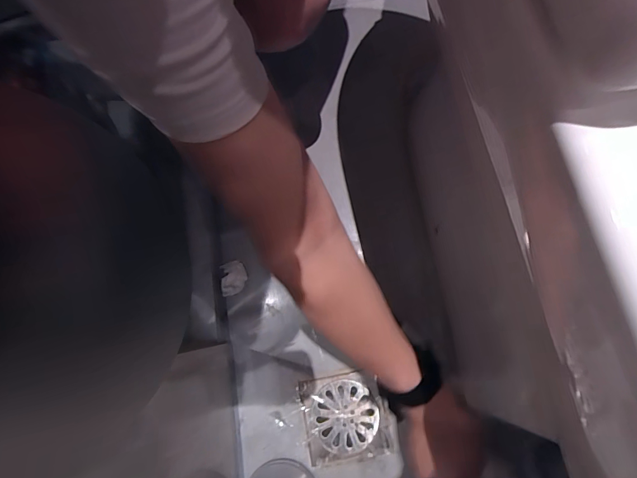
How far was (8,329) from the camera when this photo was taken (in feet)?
0.871

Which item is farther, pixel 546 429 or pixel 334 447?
pixel 334 447

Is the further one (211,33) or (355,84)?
(355,84)

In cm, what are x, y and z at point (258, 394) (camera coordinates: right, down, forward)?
(-7.9, 20.4, 48.8)

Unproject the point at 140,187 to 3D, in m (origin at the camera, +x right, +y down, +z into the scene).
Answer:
(-0.236, -0.069, 0.482)

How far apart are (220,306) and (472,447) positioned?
33.3 centimetres

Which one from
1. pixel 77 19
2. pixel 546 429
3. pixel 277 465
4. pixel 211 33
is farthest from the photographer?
pixel 277 465

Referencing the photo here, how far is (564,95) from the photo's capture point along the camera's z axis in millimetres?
122

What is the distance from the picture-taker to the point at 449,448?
0.364 m

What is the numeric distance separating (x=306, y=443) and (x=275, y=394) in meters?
0.070

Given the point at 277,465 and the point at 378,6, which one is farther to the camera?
the point at 378,6

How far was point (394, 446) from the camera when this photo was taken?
467mm

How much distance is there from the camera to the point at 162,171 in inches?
20.44

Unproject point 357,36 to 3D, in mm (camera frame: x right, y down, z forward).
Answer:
(64, -336, 592)

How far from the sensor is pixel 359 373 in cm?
48.8

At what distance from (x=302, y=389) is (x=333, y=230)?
28.0 cm

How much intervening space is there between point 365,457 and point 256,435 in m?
0.140

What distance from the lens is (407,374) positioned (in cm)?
33.5

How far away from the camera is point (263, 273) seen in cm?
51.1

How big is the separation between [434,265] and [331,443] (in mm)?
264

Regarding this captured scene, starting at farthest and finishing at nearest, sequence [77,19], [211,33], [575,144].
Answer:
1. [211,33]
2. [77,19]
3. [575,144]

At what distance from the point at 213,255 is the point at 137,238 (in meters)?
0.097

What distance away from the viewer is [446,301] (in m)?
0.475
